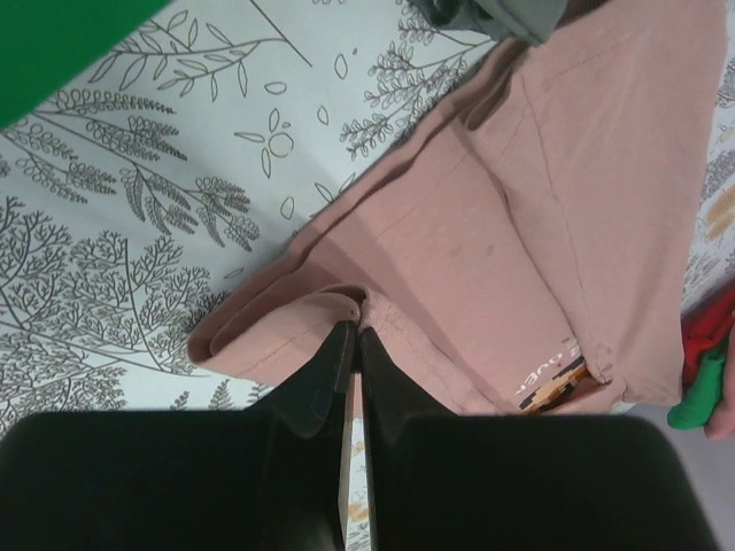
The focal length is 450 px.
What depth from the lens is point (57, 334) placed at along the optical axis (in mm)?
146

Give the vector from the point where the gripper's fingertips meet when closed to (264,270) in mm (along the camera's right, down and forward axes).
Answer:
(-34, -21, 19)

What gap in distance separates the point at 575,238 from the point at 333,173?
0.159m

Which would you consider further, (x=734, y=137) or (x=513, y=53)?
(x=734, y=137)

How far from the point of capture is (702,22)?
19.1cm

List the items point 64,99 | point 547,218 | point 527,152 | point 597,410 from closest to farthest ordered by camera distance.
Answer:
point 64,99 < point 527,152 < point 547,218 < point 597,410

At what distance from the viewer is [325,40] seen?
125 mm

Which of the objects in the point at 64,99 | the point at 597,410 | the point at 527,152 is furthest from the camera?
the point at 597,410

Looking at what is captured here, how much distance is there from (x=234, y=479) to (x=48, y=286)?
135 mm

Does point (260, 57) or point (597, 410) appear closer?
point (260, 57)

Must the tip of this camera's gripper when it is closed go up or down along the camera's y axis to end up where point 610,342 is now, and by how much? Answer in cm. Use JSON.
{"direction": "down", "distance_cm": 4.1}

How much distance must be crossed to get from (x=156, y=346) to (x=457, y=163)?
13.5cm

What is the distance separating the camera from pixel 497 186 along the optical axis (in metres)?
0.199

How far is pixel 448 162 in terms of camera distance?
17.3cm

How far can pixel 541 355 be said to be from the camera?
0.360m

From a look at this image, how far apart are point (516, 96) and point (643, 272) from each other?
0.249 meters

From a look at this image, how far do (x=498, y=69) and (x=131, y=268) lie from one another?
140 mm

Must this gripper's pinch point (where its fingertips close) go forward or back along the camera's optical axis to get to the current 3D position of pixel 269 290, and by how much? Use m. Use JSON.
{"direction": "forward", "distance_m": 0.022}

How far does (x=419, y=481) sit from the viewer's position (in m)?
0.030

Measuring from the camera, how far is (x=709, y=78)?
0.215 meters

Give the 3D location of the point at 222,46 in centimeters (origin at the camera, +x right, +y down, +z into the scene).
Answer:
(-3.5, -6.0, 11.4)

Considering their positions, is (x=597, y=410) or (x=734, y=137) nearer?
(x=734, y=137)

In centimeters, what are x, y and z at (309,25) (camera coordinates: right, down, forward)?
(-1.3, -6.8, 12.0)

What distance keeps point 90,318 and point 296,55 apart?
106 millimetres

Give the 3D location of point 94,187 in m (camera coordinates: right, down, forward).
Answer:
(-0.072, -0.025, 0.122)

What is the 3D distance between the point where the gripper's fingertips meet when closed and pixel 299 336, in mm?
36

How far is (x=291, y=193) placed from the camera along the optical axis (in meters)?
0.153
